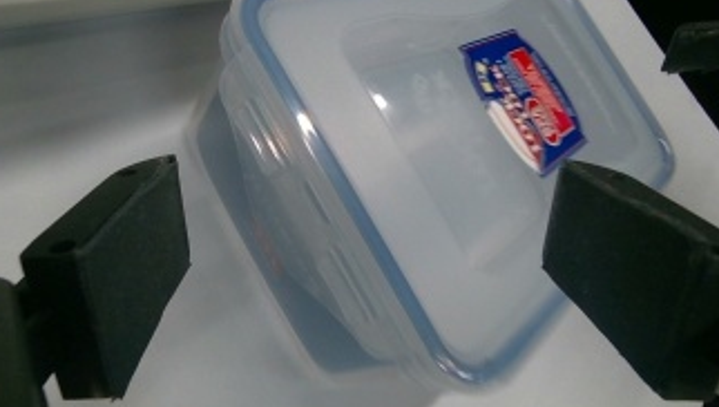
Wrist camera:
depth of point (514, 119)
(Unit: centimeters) 16.1 centimeters.
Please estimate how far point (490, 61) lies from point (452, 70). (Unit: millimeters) 22 millimeters.
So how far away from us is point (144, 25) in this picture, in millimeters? 180 millimeters.
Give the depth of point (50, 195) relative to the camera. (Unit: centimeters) 14.1 centimeters.
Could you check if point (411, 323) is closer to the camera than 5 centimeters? Nope.
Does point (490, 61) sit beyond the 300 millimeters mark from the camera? Nope.
